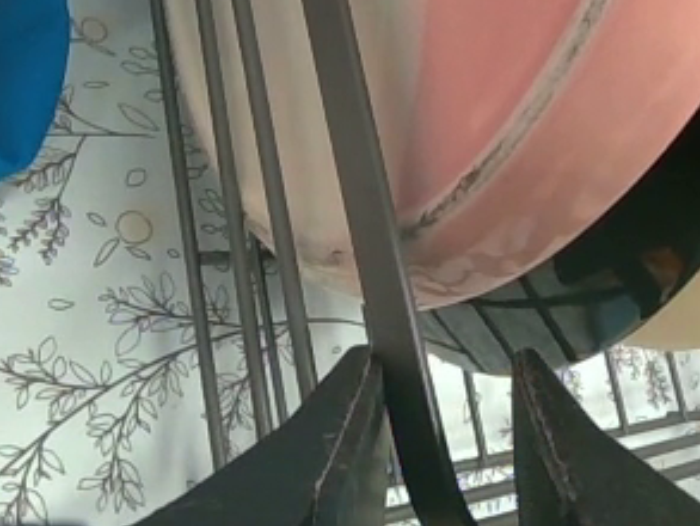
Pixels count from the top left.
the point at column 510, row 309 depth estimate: 154 millimeters
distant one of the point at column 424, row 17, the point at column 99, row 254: The point at column 99, row 254
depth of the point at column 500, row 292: 151 millimeters
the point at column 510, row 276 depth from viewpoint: 137 millimeters
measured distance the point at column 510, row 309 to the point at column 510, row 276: 17 millimeters
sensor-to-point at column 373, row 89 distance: 143 millimeters
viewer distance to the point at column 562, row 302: 146 millimeters
